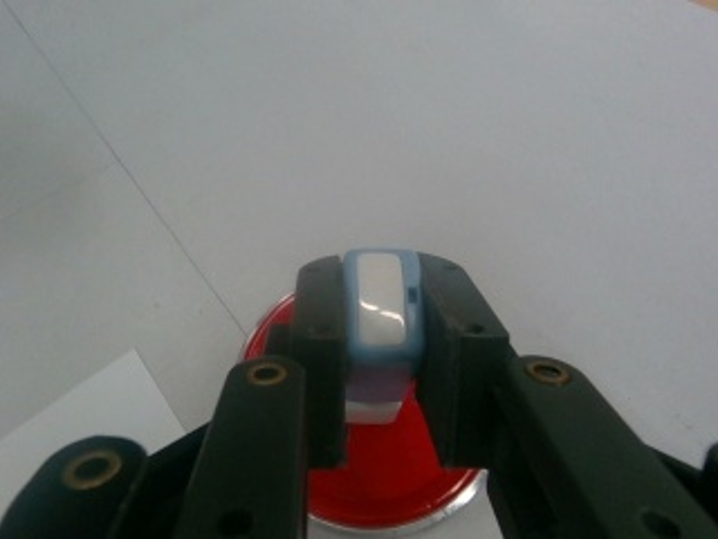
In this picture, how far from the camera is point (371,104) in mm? 233
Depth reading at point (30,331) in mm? 169
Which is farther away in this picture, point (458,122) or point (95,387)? point (458,122)
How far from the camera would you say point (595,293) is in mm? 176
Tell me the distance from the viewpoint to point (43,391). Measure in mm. 156
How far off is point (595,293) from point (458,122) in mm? 98
